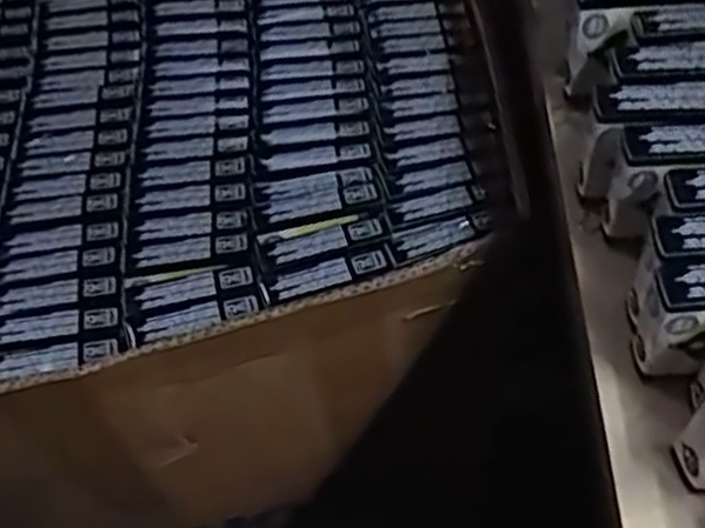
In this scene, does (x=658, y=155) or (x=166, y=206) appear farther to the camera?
(x=166, y=206)

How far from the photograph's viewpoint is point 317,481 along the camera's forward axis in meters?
0.620

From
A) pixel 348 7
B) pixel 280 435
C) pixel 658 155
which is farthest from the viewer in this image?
pixel 348 7

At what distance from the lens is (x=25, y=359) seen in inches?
17.56

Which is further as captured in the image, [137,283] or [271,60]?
[271,60]

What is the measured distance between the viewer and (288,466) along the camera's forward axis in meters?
0.580

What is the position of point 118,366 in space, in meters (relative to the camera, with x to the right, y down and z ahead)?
(-0.117, 0.052, 0.428)

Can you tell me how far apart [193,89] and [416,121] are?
0.152 metres

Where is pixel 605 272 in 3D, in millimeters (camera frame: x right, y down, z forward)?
(113, 4, 375)

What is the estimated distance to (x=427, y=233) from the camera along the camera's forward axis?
1.520 ft

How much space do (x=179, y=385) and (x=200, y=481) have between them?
0.128 meters

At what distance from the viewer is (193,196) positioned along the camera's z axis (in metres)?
0.502

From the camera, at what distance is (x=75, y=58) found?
1.968ft

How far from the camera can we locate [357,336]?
47.4cm

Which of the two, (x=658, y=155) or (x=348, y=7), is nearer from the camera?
(x=658, y=155)

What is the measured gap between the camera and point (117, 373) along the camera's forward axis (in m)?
0.431

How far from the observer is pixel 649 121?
345 mm

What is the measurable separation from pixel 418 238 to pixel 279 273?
77 mm

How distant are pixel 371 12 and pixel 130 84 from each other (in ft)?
0.547

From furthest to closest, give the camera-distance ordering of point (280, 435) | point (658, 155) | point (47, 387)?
point (280, 435) > point (47, 387) > point (658, 155)

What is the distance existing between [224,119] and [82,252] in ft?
0.417

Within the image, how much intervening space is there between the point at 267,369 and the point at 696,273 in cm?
25.2

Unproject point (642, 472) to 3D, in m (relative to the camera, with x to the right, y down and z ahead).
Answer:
(0.112, 0.080, 0.315)
